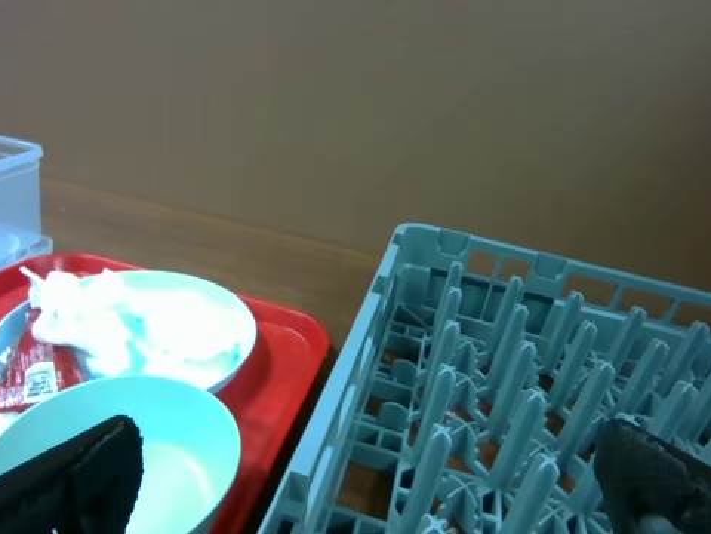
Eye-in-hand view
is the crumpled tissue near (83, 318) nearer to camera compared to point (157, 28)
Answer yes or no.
Yes.
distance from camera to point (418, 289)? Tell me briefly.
In camera coordinates, point (418, 289) has a depth of 48.0 cm.
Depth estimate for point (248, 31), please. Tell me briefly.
The scene depth at point (248, 31) is 56.7 cm.
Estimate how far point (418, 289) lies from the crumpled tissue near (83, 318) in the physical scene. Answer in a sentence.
Going straight from the crumpled tissue near (83, 318) to point (418, 289) covers 29.1 cm.
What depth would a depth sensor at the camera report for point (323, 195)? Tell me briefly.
The z-distance from the camera to point (323, 195) is 62.9 cm.
